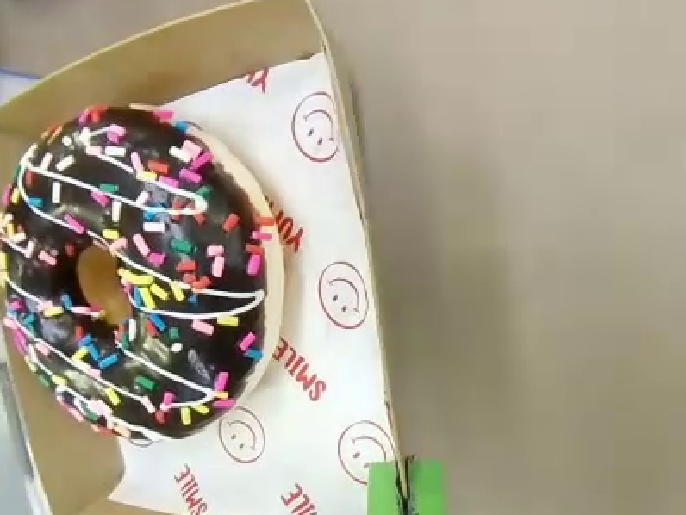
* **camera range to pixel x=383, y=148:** 34.1cm.
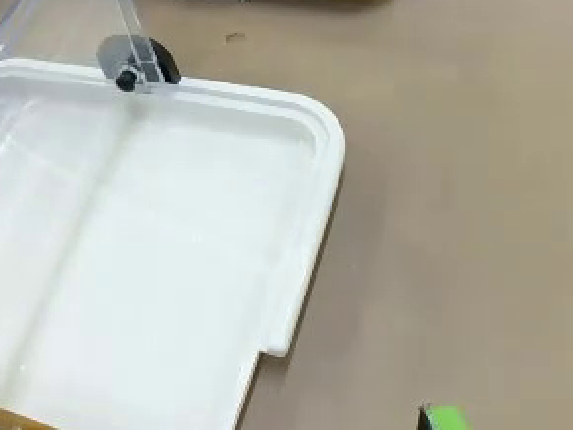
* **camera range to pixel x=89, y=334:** 42.1cm.
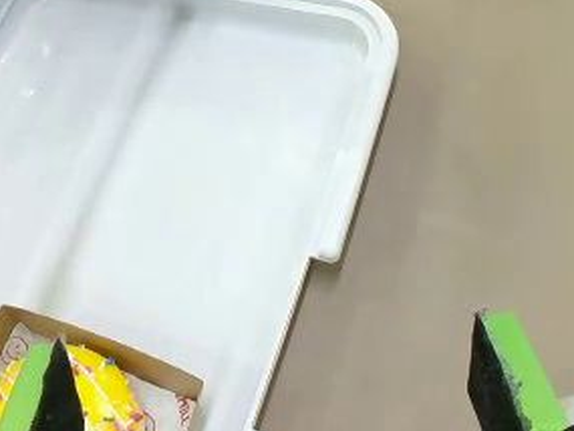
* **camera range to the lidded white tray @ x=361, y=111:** 42.9cm.
